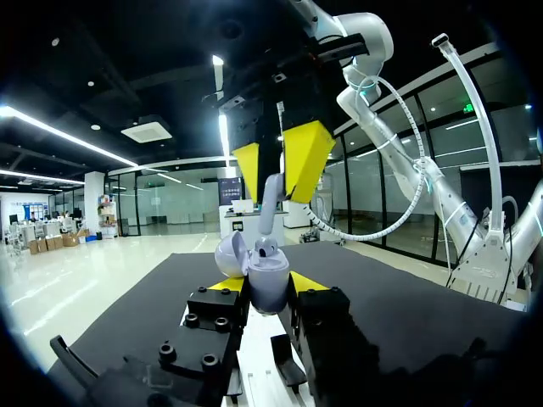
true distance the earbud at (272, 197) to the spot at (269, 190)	4 mm.
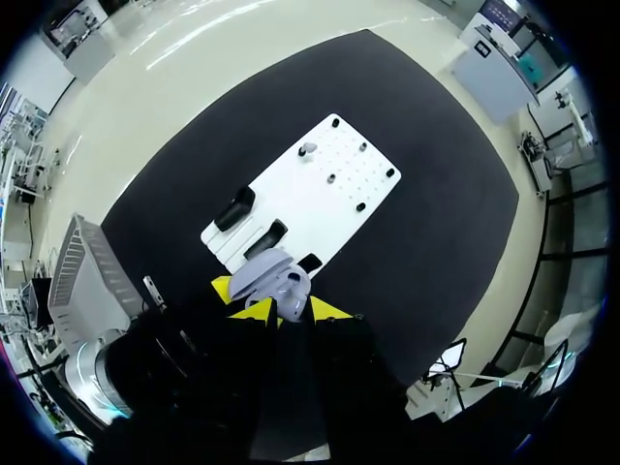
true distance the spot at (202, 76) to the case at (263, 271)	456 mm.
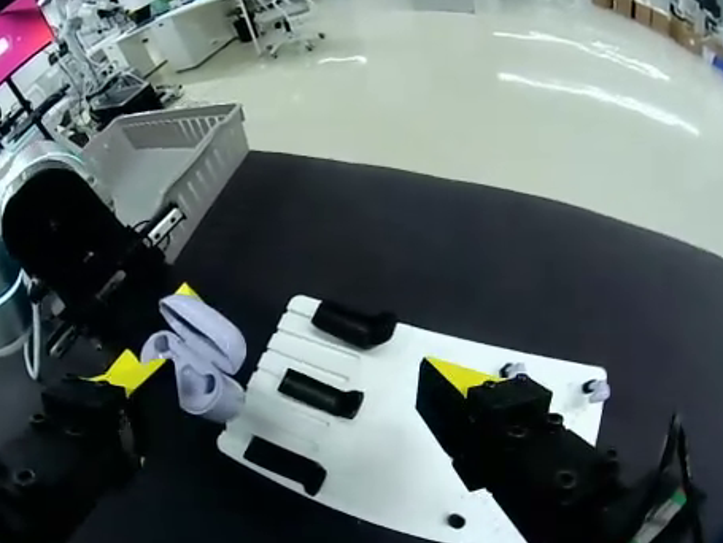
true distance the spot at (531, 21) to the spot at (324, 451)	4134 mm.
